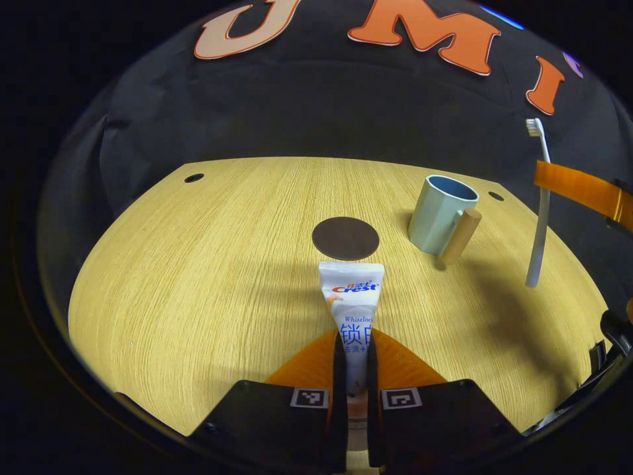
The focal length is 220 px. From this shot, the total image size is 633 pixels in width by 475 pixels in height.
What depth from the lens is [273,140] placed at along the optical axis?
1.711 feet

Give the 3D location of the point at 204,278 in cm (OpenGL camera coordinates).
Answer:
(-13.6, -5.3, -22.4)

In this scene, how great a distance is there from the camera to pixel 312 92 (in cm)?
39.8

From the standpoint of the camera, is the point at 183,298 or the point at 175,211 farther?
the point at 175,211

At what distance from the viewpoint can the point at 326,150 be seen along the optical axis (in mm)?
549

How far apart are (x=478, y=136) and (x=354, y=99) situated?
1.269 feet

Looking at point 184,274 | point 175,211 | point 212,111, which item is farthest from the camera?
point 212,111

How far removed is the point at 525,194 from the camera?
518 mm

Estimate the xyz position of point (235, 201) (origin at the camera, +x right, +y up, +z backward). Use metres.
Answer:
(-0.145, 0.072, -0.352)

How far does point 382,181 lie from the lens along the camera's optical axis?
41.7 centimetres

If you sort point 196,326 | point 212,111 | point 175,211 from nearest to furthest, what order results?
point 196,326 → point 175,211 → point 212,111

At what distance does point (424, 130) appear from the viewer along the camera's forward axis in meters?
0.456

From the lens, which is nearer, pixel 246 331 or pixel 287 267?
pixel 246 331

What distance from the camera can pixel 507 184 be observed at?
1.728ft

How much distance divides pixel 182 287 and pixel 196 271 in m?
0.030

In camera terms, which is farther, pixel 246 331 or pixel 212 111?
pixel 212 111

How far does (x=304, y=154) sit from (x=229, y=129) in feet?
0.781

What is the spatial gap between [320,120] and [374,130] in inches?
5.66

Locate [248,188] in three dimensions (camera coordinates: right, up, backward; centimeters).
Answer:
(-13.5, 10.8, -39.1)

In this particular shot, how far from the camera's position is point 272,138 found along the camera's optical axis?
0.514 metres

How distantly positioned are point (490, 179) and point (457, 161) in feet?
0.601

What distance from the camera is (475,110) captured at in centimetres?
35.4

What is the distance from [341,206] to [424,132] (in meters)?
0.390
